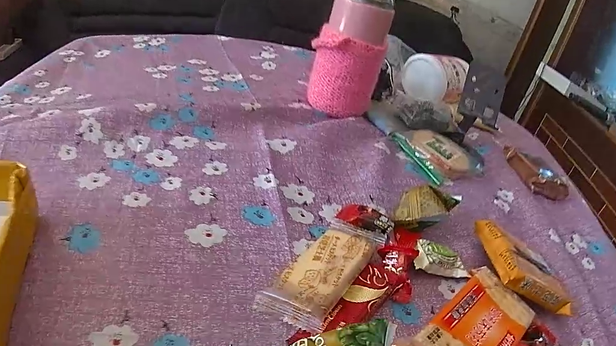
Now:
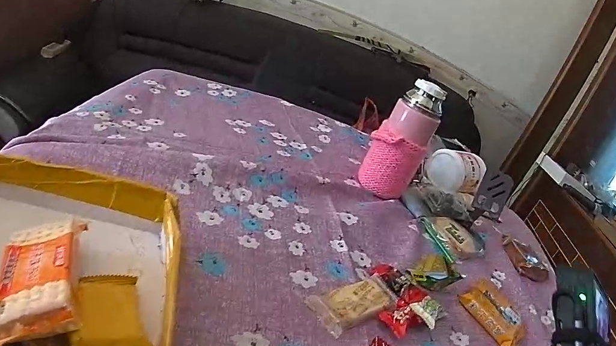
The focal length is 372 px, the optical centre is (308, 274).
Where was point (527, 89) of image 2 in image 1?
[514, 0]
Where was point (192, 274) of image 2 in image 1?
[53, 258]
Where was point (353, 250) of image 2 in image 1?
[287, 183]
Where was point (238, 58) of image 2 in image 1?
[194, 14]
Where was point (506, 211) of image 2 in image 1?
[506, 121]
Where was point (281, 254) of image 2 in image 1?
[178, 207]
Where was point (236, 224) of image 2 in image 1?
[125, 181]
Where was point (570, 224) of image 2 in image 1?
[583, 136]
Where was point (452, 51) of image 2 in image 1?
out of view
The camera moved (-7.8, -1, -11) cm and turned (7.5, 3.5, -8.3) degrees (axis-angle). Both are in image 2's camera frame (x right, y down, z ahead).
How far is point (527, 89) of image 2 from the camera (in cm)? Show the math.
Same point in image 1: (514, 0)
Lens distortion: too large to triangulate
Depth by eye ~ 156.0 cm
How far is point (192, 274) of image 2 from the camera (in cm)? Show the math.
Same point in image 1: (53, 258)
Lens distortion: too large to triangulate
Depth by eye ~ 29.9 cm
